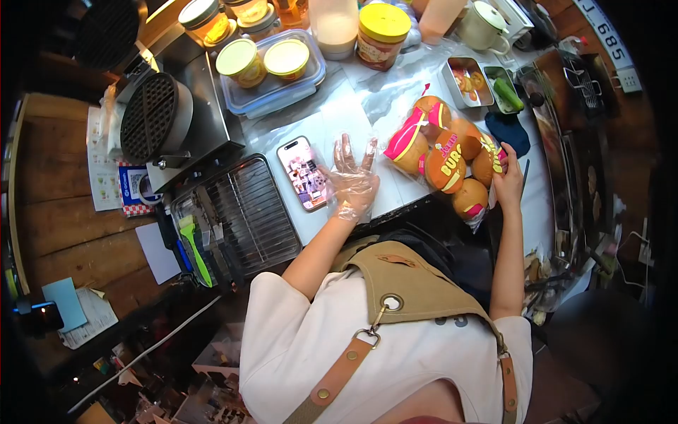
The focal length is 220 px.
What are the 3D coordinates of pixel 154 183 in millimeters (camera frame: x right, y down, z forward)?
(-414, -60, 375)

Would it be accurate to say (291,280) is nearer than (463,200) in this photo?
Yes

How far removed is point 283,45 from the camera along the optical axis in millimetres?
314

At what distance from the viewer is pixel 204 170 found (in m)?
0.418

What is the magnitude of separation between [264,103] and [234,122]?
4.49 inches

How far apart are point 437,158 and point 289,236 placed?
0.355 meters

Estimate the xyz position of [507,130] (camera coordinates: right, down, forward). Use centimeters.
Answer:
(47.1, -21.5, 41.7)

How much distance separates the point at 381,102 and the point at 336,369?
1.601ft

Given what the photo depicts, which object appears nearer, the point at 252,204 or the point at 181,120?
the point at 181,120

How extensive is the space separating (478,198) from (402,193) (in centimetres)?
17.4

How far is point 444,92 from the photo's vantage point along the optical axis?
0.428m

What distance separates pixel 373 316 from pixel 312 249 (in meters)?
0.187

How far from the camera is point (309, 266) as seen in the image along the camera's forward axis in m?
0.353

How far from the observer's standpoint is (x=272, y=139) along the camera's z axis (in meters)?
0.456

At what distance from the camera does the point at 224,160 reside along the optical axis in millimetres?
420

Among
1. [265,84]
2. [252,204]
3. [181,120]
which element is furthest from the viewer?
[252,204]

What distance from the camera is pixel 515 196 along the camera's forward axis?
293mm

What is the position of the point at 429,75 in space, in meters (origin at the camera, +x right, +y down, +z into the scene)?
(0.239, -0.333, 0.425)

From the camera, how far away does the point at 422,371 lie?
15.2 centimetres

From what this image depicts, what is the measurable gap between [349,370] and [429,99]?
0.484m

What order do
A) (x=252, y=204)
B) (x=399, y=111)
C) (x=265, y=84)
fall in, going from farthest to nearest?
1. (x=252, y=204)
2. (x=399, y=111)
3. (x=265, y=84)

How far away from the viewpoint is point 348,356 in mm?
168

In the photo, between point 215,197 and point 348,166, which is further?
point 215,197
